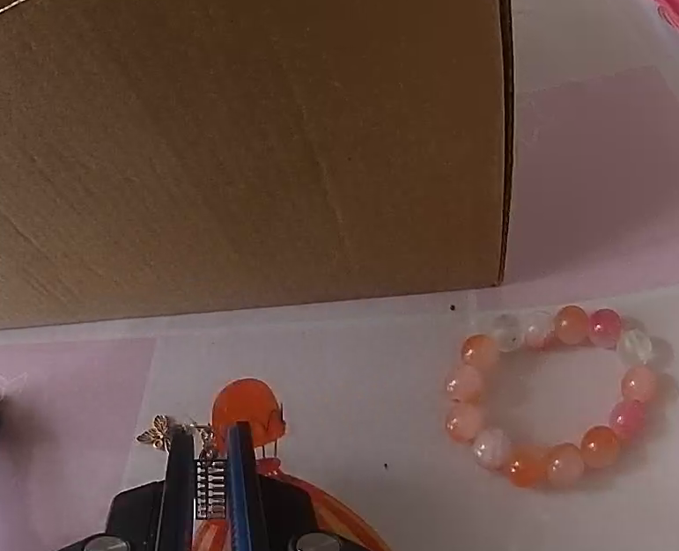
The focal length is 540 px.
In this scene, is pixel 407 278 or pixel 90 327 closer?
pixel 407 278

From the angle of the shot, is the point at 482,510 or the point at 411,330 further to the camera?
the point at 411,330

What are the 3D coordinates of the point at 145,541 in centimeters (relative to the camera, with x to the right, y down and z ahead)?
(-2.9, 4.3, 7.5)

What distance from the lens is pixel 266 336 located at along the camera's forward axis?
0.521ft

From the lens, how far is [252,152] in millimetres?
111

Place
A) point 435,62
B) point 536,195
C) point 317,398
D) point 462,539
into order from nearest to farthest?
point 435,62 → point 462,539 → point 317,398 → point 536,195

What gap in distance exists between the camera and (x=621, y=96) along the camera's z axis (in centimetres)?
18.3

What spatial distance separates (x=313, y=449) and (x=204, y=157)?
7.7 centimetres

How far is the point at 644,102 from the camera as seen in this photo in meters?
0.178

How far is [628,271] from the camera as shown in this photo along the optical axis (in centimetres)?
14.5

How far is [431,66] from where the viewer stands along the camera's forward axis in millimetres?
94

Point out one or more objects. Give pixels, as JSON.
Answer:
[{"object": "bead bracelet", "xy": [560, 401]}, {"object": "gold earring", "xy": [160, 435]}]

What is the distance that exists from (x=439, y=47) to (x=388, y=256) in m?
0.063

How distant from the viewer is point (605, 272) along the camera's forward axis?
14.7cm

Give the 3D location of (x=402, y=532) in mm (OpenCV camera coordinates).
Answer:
(18, 59, 118)

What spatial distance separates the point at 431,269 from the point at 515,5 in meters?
0.169

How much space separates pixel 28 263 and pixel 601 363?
16.6 cm

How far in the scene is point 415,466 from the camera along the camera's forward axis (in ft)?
0.419
